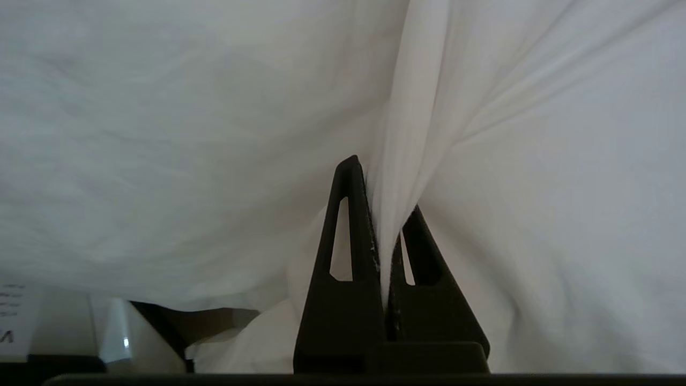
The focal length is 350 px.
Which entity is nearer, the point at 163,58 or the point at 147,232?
the point at 163,58

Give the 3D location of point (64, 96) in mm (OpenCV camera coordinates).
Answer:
(-119, -41, 147)

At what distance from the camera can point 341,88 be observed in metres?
0.15

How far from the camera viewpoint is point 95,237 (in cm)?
16.8

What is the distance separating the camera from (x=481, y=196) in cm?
16.0

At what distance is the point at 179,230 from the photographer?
17.1 centimetres

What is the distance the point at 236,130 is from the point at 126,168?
0.05 m

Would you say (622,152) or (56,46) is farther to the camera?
(622,152)

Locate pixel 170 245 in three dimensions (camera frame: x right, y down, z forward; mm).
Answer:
(-88, 26, 176)

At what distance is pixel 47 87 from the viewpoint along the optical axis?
5.69 inches

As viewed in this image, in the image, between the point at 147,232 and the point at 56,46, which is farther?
the point at 147,232

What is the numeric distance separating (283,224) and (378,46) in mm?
94

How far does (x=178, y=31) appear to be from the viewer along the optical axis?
0.14 meters

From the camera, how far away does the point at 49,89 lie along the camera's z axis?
0.475 ft

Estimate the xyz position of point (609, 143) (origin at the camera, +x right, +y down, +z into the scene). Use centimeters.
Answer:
(12.4, -2.3, 16.1)

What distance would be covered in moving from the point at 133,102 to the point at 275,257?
0.322 ft

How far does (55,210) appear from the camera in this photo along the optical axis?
15.9 cm

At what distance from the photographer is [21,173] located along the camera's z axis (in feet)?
0.51

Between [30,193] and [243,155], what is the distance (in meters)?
0.10

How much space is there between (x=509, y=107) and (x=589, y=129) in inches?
1.64

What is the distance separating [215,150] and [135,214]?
0.05m
